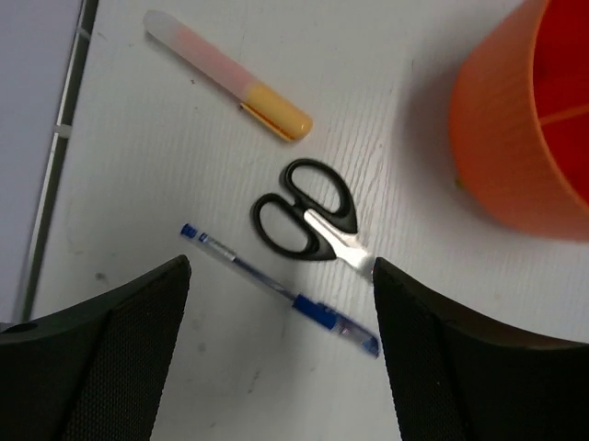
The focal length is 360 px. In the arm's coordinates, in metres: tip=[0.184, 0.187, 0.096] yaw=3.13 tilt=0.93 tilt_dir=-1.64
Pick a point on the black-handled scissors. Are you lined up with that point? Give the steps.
Black-handled scissors: pixel (308, 211)
Where the gripper would land if lowered vertically: (273, 257)
Offset right in the image: about 0.022 m
Offset up in the image: about 0.029 m
Image right, in the arm's axes = (cos(yaw), sin(yaw)) = (cos(3.13), sin(3.13)) = (-1.000, 0.012)
Image up, in the arm's axes = (-sin(yaw), cos(yaw)) = (-0.012, -1.000)
Move = offset right * image right + offset up * image up = 0.022 * (-1.000, 0.012) + 0.029 * (-0.012, -1.000) = (-0.022, -0.029) m
New position = tip + move = (0.184, 0.187) + (-0.022, -0.029) = (0.162, 0.158) m
Distance to move = sqrt((-0.022)^2 + (-0.029)^2) = 0.036 m
Lined up (within 0.02 m)? 0.036 >= 0.02, so no
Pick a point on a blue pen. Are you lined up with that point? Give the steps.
Blue pen: pixel (277, 289)
Where the gripper would land if lowered vertically: (273, 257)
Offset right in the image: about 0.003 m
Offset up in the image: about -0.021 m
Image right, in the arm's axes = (cos(yaw), sin(yaw)) = (cos(3.13), sin(3.13)) = (-1.000, 0.012)
Image up, in the arm's axes = (-sin(yaw), cos(yaw)) = (-0.012, -1.000)
Move = offset right * image right + offset up * image up = 0.003 * (-1.000, 0.012) + (-0.021) * (-0.012, -1.000) = (-0.003, 0.021) m
New position = tip + move = (0.184, 0.187) + (-0.003, 0.021) = (0.181, 0.208) m
Distance to move = sqrt((-0.003)^2 + 0.021^2) = 0.021 m
Lined up (within 0.02 m)? 0.021 >= 0.02, so no
